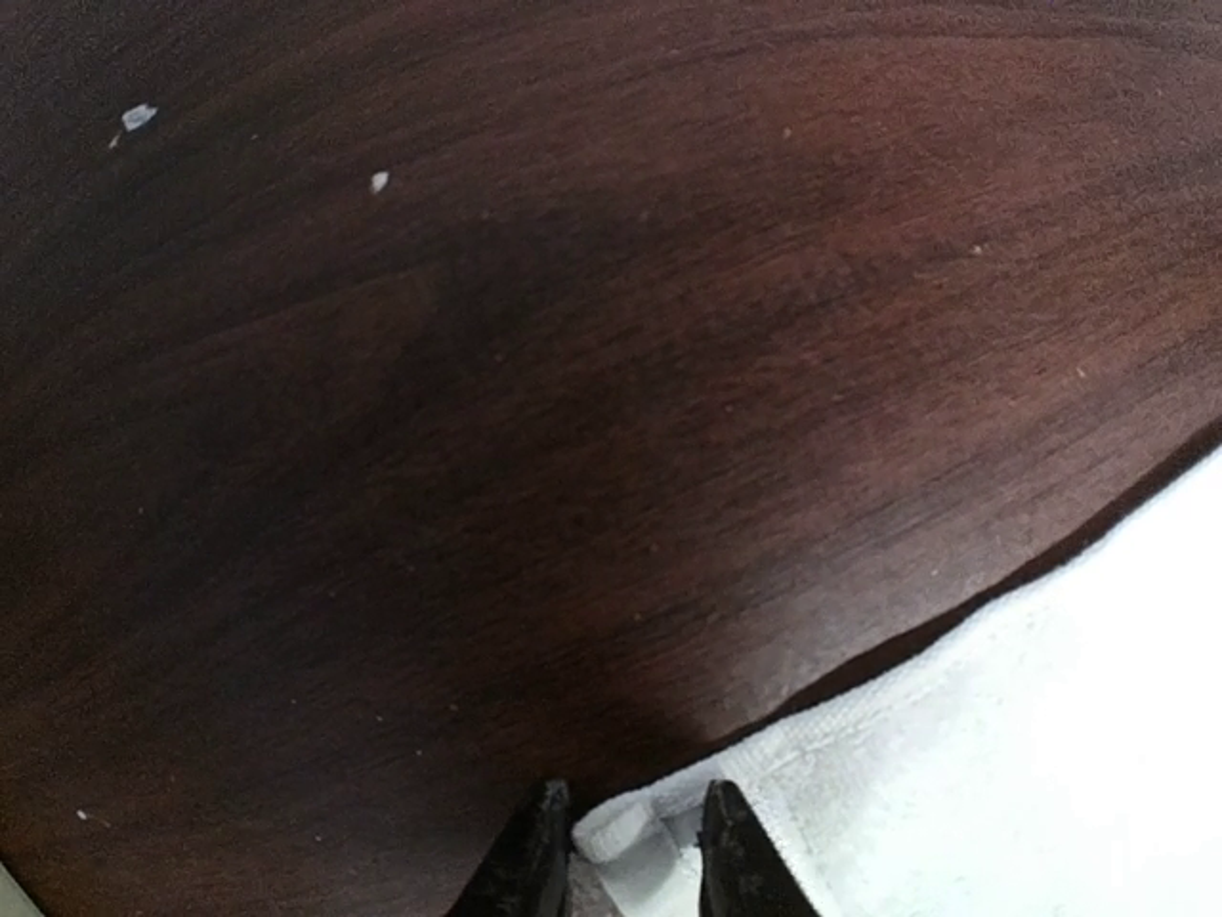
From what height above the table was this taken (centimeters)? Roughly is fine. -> 9 cm
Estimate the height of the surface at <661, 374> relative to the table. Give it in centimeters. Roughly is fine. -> 0 cm
